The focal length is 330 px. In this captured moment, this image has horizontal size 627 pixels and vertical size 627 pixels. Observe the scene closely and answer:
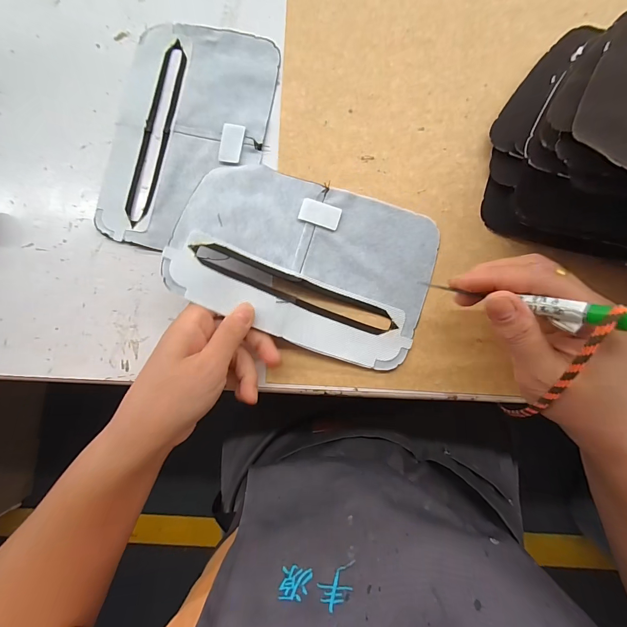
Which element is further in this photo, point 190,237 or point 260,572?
point 190,237

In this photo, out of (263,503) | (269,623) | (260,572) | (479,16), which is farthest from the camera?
(479,16)

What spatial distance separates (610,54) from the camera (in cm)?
18.9

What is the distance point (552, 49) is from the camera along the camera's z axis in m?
0.26

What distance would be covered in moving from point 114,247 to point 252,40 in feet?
0.71

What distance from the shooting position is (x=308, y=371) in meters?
0.27

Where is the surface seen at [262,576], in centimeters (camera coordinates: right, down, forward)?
(-2.8, 14.4, 17.9)

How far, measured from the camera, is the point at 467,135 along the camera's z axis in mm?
268

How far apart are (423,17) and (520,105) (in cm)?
11.4

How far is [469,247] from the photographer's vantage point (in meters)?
0.27

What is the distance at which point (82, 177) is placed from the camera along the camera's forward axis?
0.28 meters

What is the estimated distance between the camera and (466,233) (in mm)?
266

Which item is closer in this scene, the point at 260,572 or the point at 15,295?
the point at 260,572

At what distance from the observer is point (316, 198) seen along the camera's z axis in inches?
10.62

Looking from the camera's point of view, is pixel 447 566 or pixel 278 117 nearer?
pixel 447 566

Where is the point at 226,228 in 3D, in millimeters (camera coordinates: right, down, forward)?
(-66, -64, 248)

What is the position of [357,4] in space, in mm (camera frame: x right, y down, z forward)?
(38, -265, 280)

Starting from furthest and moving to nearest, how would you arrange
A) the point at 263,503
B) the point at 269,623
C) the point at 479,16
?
the point at 479,16 > the point at 263,503 > the point at 269,623

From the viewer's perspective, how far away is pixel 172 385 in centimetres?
19.8

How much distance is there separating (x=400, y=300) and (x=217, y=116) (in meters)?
0.22

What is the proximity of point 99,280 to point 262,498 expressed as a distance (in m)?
0.22

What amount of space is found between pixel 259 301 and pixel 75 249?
17.7 centimetres

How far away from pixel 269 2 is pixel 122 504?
407mm
